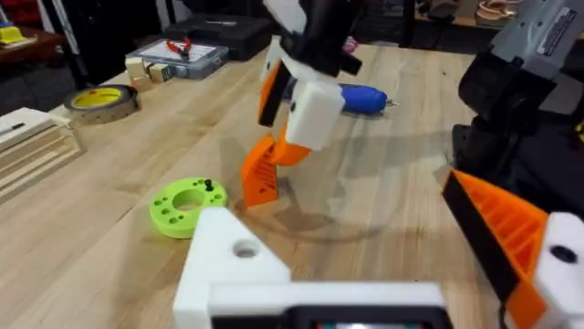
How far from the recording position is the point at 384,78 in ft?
2.365

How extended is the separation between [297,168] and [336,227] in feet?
0.388

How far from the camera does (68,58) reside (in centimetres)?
238.2

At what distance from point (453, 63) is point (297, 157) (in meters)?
0.644

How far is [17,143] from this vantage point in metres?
0.446

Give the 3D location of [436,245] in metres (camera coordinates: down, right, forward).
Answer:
(0.084, 0.160, 0.361)

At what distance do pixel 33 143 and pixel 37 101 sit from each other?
2586 mm

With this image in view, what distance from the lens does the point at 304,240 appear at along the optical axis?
0.366 metres

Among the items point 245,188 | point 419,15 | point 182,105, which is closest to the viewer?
point 245,188

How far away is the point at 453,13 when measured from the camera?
59.33 inches

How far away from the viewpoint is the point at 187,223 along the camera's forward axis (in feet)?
1.188

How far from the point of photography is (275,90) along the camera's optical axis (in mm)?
386

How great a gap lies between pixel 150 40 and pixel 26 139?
2.072m

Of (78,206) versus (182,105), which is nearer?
(78,206)

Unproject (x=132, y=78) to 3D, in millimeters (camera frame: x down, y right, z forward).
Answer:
(-176, -308, 652)

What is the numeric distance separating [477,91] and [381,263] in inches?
8.81

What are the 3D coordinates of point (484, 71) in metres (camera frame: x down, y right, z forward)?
(-0.107, 0.219, 0.372)

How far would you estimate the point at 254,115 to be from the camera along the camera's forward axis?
0.590m

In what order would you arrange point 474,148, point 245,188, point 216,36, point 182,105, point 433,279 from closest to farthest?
point 433,279, point 245,188, point 474,148, point 182,105, point 216,36

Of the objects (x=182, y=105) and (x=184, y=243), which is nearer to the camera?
(x=184, y=243)

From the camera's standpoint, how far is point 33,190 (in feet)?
1.429

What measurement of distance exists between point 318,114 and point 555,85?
0.862 feet

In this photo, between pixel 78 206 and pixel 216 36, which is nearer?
pixel 78 206
